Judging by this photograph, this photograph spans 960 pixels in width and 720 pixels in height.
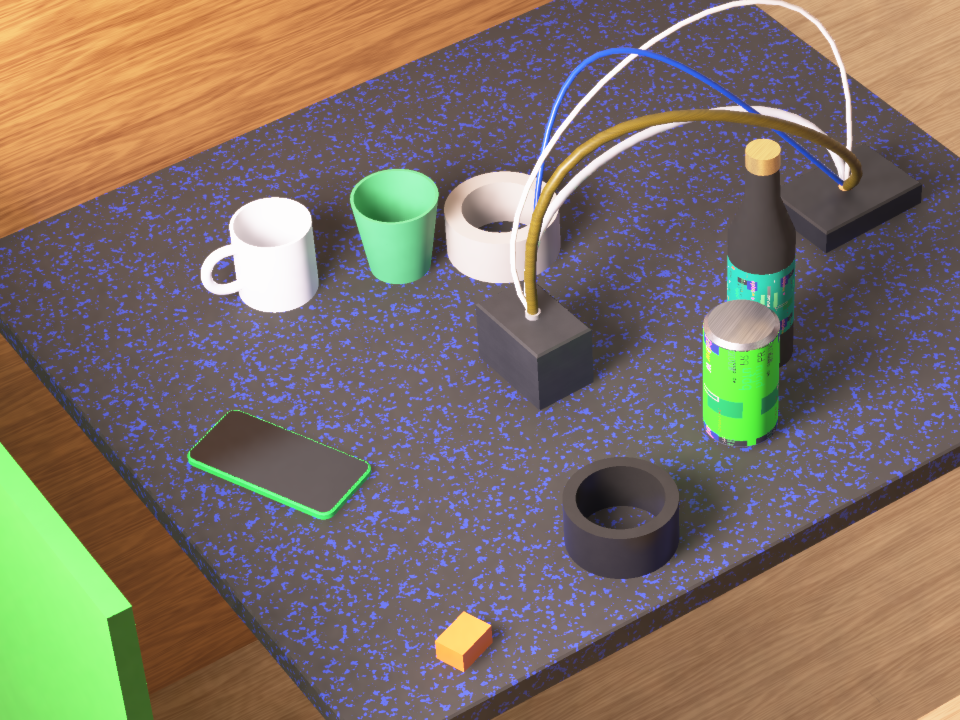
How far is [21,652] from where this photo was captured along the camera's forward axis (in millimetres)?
2311

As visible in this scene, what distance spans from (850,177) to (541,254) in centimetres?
30.0

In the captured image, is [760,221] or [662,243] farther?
[662,243]

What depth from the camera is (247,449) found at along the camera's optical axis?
2.573m

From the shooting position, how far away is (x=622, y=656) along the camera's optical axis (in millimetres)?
3328

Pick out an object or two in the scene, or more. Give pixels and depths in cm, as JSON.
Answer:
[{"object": "bottle", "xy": [764, 243], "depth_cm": 252.9}, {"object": "phone", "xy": [279, 464], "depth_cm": 255.6}]

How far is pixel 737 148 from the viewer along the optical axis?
287.0 cm

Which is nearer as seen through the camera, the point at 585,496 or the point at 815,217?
the point at 585,496

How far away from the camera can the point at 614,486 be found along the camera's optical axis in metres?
2.491

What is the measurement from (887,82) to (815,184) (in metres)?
1.376

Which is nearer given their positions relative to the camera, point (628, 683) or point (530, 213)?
point (530, 213)

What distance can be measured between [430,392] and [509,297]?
11.2cm

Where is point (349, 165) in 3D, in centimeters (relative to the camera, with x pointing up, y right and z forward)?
(19.3, -13.0, 288.3)

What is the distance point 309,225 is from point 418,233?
0.333 ft

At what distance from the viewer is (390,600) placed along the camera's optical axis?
95.98 inches

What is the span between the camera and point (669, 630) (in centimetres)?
335.4

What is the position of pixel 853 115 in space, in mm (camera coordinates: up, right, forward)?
(244, 373, 2900)

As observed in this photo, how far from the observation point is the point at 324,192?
2853 mm
